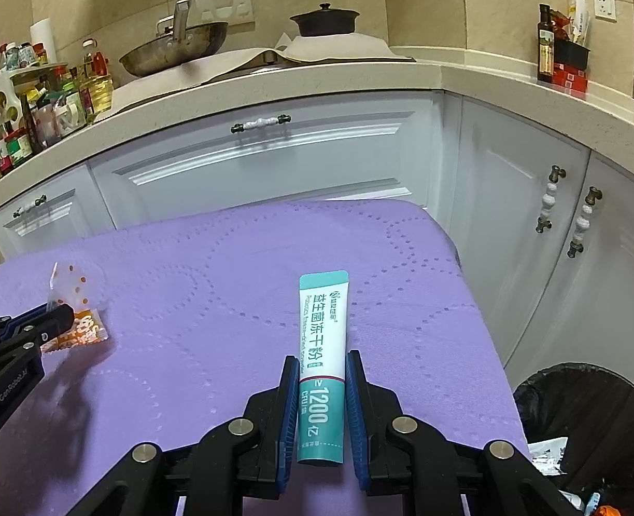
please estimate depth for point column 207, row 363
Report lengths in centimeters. 17.4
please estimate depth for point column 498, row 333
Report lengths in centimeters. 63.1
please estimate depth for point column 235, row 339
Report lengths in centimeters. 18.8
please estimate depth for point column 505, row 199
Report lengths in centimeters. 53.5
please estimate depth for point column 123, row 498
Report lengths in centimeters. 4.5
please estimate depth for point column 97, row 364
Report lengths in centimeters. 18.0
